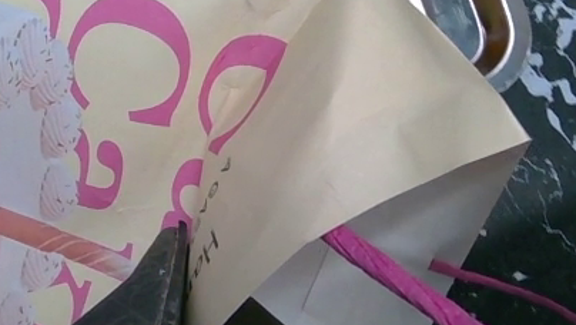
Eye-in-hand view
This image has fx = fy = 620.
Tell me the distance from the camera to the spot at pixel <228, 54>. Answer in a sentence. -> In camera coordinates, the spot at pixel <228, 54> has a depth of 140 mm.
How far is the spot at pixel <562, 262> from where the picture was taken? Answer in a sentence. -> From where the picture was taken, the spot at pixel <562, 262> is about 334 mm away.
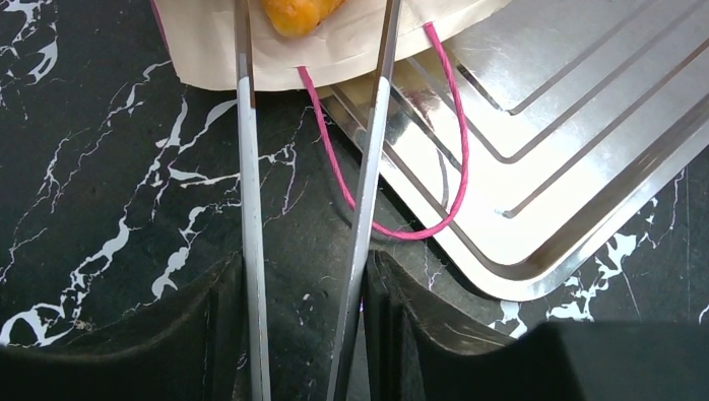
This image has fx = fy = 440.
Tell me the distance from the camera to the spot at pixel <297, 389>. Answer in a sentence. -> In camera coordinates, the spot at pixel <297, 389> has a depth of 219 mm.
How far is the spot at pixel <282, 337> from where the picture was taken? Answer in a sentence. -> From where the picture was taken, the spot at pixel <282, 337> is about 224 mm away.
